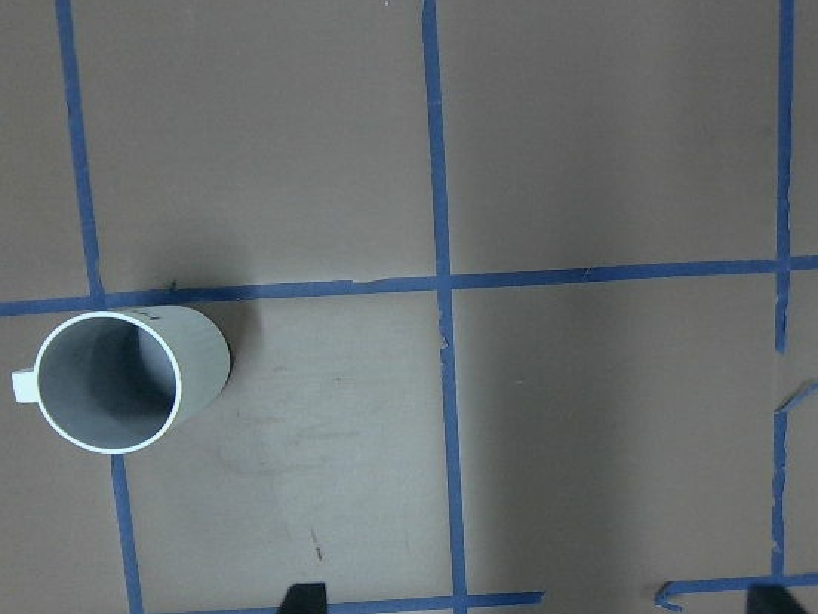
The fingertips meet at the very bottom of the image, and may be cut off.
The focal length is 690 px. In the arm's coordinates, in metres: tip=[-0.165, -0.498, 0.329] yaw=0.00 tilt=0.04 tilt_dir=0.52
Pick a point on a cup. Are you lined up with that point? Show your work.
Cup: pixel (116, 377)
Where the gripper would land: (483, 391)
Error right in the image ~ -0.249 m
Error up in the image ~ 0.020 m
Image right, in the arm's axes = (cos(yaw), sin(yaw)) = (cos(0.00), sin(0.00)) = (1.000, 0.000)
Image up, in the arm's axes = (-sin(yaw), cos(yaw)) = (0.000, 1.000)
Move = error right * image right + error up * image up = -0.249 * (1.000, 0.000) + 0.020 * (0.000, 1.000) = (-0.249, 0.020) m
New position = tip + move = (-0.165, -0.498) + (-0.249, 0.020) = (-0.414, -0.478) m
Distance to move = sqrt((-0.249)**2 + 0.020**2) = 0.250 m
Lined up (within 0.02 m)? 0.250 >= 0.02, so no
